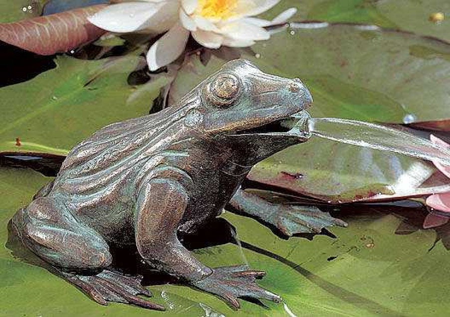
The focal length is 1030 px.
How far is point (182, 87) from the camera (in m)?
0.59
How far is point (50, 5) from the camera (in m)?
0.67
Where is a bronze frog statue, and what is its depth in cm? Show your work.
Location: (169, 187)
Endpoints: (44, 259), (311, 99)
Apparent size = sqrt((311 - 44)**2 + (259 - 99)**2) = 311 px
Physical size ~ 14.5 cm
Distance from the camera = focal length * physical size / apparent size = 1030 * 14.5 / 311 = 48.0 cm
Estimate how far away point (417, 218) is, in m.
0.55
